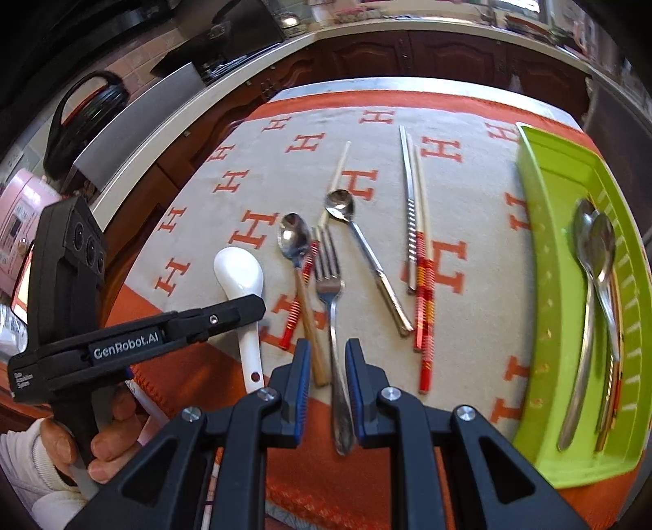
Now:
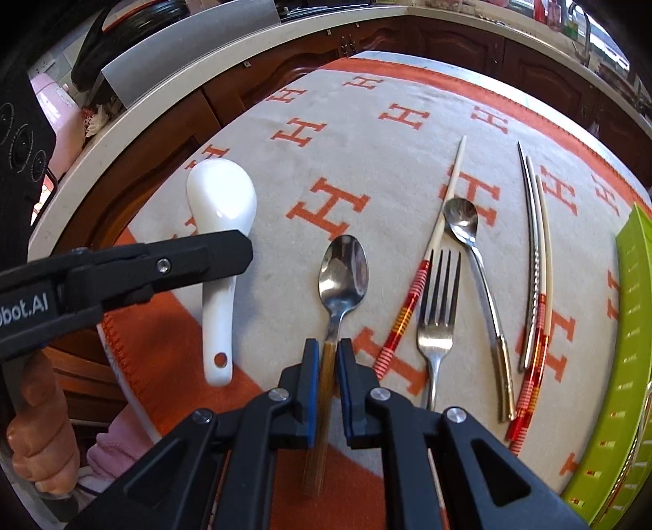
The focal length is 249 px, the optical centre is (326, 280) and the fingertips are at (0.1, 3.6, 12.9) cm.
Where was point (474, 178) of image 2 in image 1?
[354, 171]
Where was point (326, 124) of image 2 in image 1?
[249, 169]
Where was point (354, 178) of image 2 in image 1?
[268, 203]
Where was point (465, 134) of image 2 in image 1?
[350, 140]
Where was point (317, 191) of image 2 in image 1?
[245, 220]
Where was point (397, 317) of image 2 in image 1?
[301, 281]
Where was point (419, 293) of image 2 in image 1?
[312, 262]
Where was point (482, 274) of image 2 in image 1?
[360, 235]
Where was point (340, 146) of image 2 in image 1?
[259, 184]
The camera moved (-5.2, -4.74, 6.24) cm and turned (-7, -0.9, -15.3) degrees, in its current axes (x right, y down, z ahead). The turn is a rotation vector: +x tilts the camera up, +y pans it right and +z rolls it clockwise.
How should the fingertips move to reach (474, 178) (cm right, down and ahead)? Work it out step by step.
In image 1: (354, 171)
Lens distortion: too large to triangulate
Depth: about 16.2 cm
Right of the camera: about 11.8 cm
Down from the camera: about -8.2 cm
Offset = (right, down, depth) - fingertips = (11.8, -8.2, 16.2) - (0.1, 3.6, 12.9) = (11.7, -11.8, 3.3) cm
Between the fingers? no
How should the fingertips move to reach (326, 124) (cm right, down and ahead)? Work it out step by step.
In image 1: (249, 169)
Lens distortion: too large to triangulate
Depth: about 22.0 cm
Right of the camera: about -0.1 cm
Down from the camera: about -16.1 cm
Offset = (right, down, depth) - fingertips = (-0.1, -16.1, 22.0) - (0.1, 3.6, 12.9) = (-0.2, -19.7, 9.1) cm
Between the fingers? no
